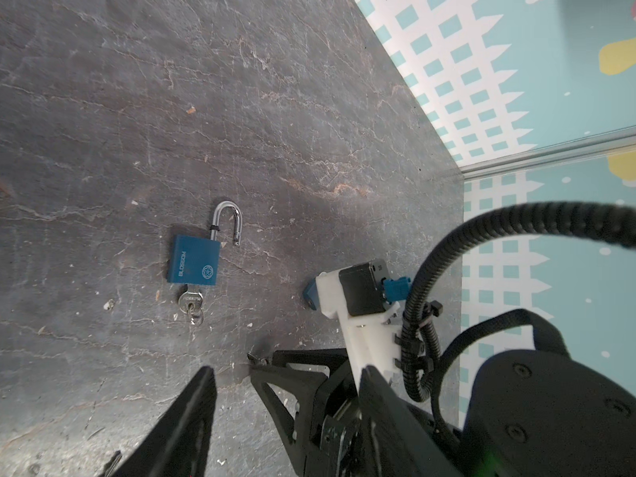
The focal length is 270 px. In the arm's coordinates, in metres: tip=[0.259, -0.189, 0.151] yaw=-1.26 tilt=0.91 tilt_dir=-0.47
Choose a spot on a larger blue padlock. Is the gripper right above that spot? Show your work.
Larger blue padlock: pixel (194, 260)
Where the gripper would land: (154, 324)
Offset right in the image ≈ 0.022 m
Offset up in the image ≈ 0.043 m
Image right, in the arm's axes = (cos(yaw), sin(yaw)) = (cos(-1.26), sin(-1.26)) = (0.306, -0.952)
Image up, in the arm's axes = (-sin(yaw), cos(yaw)) = (0.952, 0.306)
Move = offset right × image right + offset up × image up = 0.022 × (0.306, -0.952) + 0.043 × (0.952, 0.306) = (0.048, -0.008) m
Goal = tip + move = (0.259, -0.189) + (0.048, -0.008) = (0.307, -0.197) m
Distance to move = √(0.048² + (-0.008)²) = 0.049 m
Lined up (within 0.02 m)? 0.049 ≥ 0.02, so no
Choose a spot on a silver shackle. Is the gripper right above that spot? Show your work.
Silver shackle: pixel (223, 204)
Where the gripper would land: (154, 324)
Offset right in the image ≈ 0.050 m
Offset up in the image ≈ 0.091 m
Image right, in the arm's axes = (cos(yaw), sin(yaw)) = (cos(-1.26), sin(-1.26)) = (0.306, -0.952)
Image up, in the arm's axes = (-sin(yaw), cos(yaw)) = (0.952, 0.306)
Move = offset right × image right + offset up × image up = 0.050 × (0.306, -0.952) + 0.091 × (0.952, 0.306) = (0.102, -0.020) m
Goal = tip + move = (0.259, -0.189) + (0.102, -0.020) = (0.361, -0.209) m
Distance to move = √(0.102² + (-0.020)²) = 0.104 m
Lined up (within 0.02 m)? 0.104 ≥ 0.02, so no
